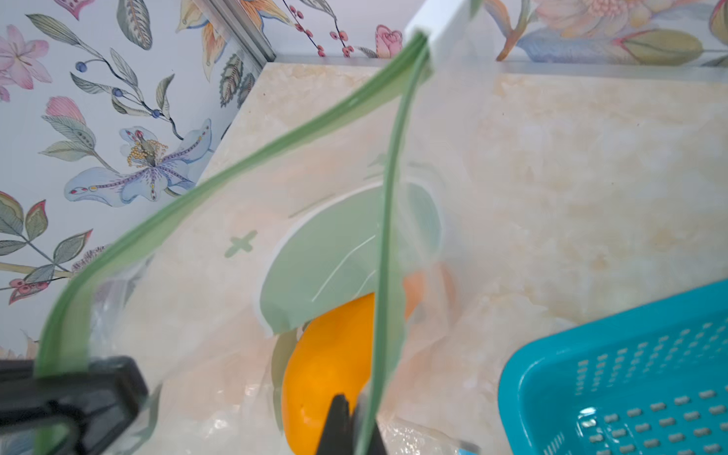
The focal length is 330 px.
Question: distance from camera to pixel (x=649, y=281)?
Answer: Approximately 27.1 centimetres.

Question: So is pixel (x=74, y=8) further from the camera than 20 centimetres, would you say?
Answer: Yes.

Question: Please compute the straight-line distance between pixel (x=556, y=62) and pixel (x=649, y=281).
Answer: Approximately 25.9 centimetres.

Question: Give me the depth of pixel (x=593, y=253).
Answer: Approximately 29.3 centimetres.

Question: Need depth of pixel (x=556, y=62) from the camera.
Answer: Approximately 40.2 centimetres.

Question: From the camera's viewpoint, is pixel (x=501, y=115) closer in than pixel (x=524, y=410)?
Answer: No.

